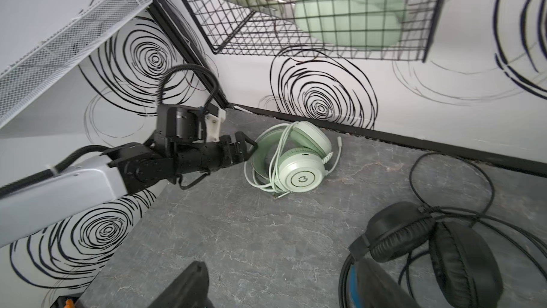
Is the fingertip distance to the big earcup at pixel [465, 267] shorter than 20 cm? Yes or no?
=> no
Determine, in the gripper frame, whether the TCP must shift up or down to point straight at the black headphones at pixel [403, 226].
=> down
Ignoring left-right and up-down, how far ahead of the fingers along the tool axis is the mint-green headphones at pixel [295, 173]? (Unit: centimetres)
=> 28.4 cm
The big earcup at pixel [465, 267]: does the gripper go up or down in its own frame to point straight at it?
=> down
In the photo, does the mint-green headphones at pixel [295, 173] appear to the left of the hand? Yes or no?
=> no
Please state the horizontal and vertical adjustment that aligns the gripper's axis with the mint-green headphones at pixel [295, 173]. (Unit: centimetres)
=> right by 3.1 cm, down by 12.6 cm
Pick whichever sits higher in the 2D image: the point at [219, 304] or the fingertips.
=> the fingertips
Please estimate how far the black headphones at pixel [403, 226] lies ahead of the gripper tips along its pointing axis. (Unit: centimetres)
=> 14.3 cm
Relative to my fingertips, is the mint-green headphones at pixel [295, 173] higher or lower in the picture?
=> higher
